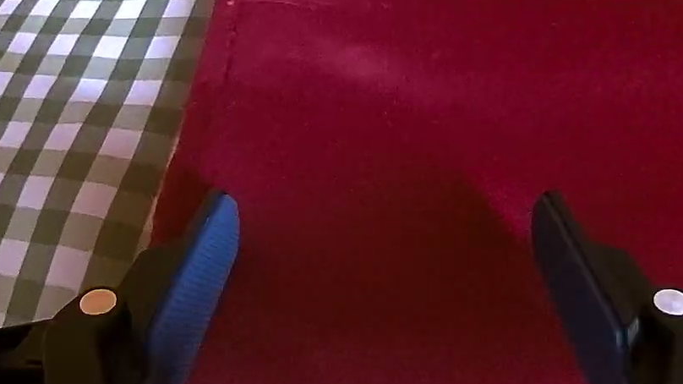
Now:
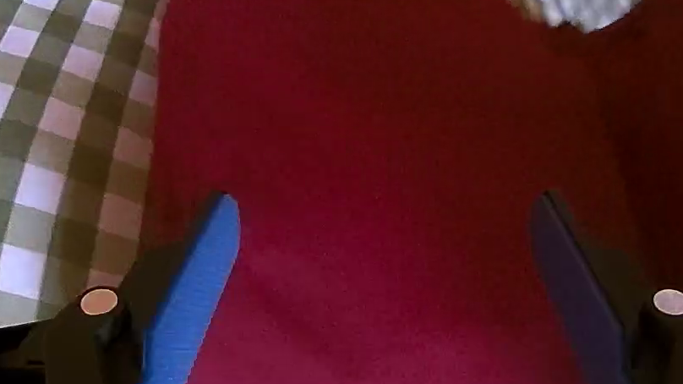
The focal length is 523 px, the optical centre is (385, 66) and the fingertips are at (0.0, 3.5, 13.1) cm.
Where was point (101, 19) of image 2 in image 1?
[141, 97]
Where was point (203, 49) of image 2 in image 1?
[227, 89]
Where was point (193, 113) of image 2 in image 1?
[214, 152]
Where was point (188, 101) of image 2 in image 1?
[210, 141]
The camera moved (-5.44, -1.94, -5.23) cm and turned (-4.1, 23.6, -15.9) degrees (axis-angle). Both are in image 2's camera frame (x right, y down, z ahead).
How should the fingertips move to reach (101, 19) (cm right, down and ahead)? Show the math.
Same point in image 1: (141, 97)
Lens distortion: noticeable, but triangulation still works here
Without the rotation = (141, 97) rotated by (4.1, -23.6, 15.9) degrees = (-200, -67)
Shift in x = -200 - 101 = -301 px
Pixels from centre = -200 - 385 = -585 px
Depth = (focal length * move right - pixels from centre * move ahead) / shift = (523 * (-5.44) - (-585) * (-5.23)) / (-301) = (-2845.12 - 3059.55) / (-301) = -5904.67 / (-301) = 19.6 cm
Right of the camera: about -11.9 cm
Down from the camera: about -2.0 cm
From the fingertips = (right, down, depth) - fingertips = (-11.9, -2.0, 19.6) - (0.0, 3.5, 13.1) = (-11.9, -5.5, 6.5) cm
Between the fingers? no
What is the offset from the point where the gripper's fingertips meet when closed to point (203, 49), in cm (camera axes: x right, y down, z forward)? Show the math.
Same point in image 1: (227, 89)
Lens distortion: small
Without the rotation = (227, 89) rotated by (4.1, -23.6, 15.9) degrees = (-52, -38)
Shift in x = -52 - 203 = -255 px
Pixels from centre = -52 - 385 = -437 px
Depth = (focal length * move right - pixels from centre * move ahead) / shift = (523 * (-5.44) - (-437) * (-5.23)) / (-255) = (-2845.12 - 2285.51) / (-255) = -5130.63 / (-255) = 20.1 cm
Right of the camera: about -7.3 cm
Down from the camera: about -0.7 cm
From the fingertips = (right, down, depth) - fingertips = (-7.3, -0.7, 20.1) - (0.0, 3.5, 13.1) = (-7.3, -4.2, 7.0) cm
Between the fingers? no
